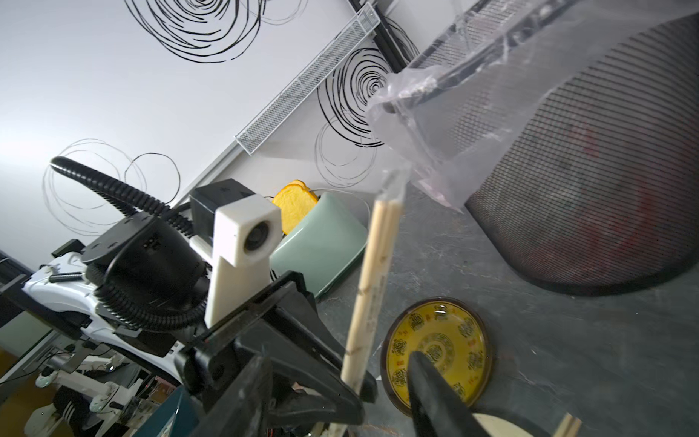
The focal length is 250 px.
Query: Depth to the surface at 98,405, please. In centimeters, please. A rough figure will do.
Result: Looks like 89 cm.
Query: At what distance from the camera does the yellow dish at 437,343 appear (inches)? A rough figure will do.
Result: It's roughly 13 in from the lens.
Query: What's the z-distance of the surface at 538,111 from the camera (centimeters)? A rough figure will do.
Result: 18 cm.
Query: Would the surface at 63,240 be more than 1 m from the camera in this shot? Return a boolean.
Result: false
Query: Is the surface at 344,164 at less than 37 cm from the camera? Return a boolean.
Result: false
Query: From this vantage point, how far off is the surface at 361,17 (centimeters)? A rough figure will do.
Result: Close to 63 cm.
